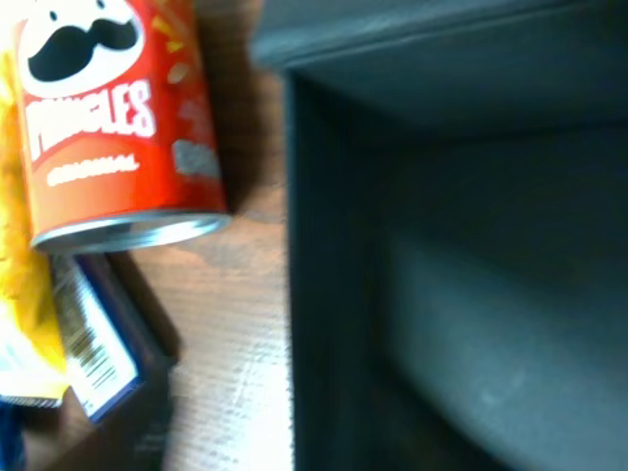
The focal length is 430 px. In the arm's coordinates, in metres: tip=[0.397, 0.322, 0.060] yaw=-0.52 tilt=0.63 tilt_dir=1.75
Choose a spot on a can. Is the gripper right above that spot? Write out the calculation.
Can: at (122, 168)
Spot straight below the gripper: (346, 335)
Gap right in the picture ≈ -0.049 m
Gap up in the picture ≈ 0.055 m
Picture right, in the arm's axes = (cos(yaw), sin(yaw)) = (cos(-0.52), sin(-0.52)) = (0.868, -0.497)
Picture up, in the arm's axes = (-sin(yaw), cos(yaw)) = (0.497, 0.868)
Move = gap right · picture right + gap up · picture up = -0.049 · (0.868, -0.497) + 0.055 · (0.497, 0.868) = (-0.015, 0.072) m
Goal = tip + move = (0.397, 0.322) + (-0.015, 0.072) = (0.382, 0.394) m
Distance to move = √((-0.015)² + 0.072²) = 0.074 m
Lined up (within 0.02 m)? 0.074 ≥ 0.02, so no
